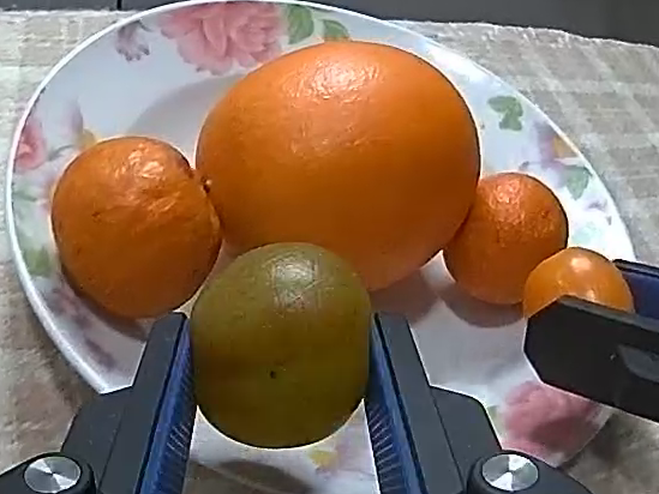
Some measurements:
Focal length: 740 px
If the large orange at column 336, row 148 and the smaller mandarin at column 507, row 235 were swept rightward together in the camera's view, which of the large orange at column 336, row 148 or the smaller mandarin at column 507, row 235 would be at the back, liable to be bumped from behind?
The large orange.
To move the flowered plate at column 102, row 91 toward the middle of the image, do I slide it right or left?
Right.
Looking from the bottom of the picture upward, is the smaller mandarin at column 507, row 235 seen later than the large orange at column 336, row 148?
No.
To avoid crossing, the arm entering from the image's left edge should take which object, the smaller mandarin at column 507, row 235 or the greenish mandarin at column 280, row 345?
The greenish mandarin.
Zoomed in at the bottom of this image and scrolling up, which of the greenish mandarin at column 280, row 345 or the large orange at column 336, row 148 comes into view first?
The greenish mandarin.
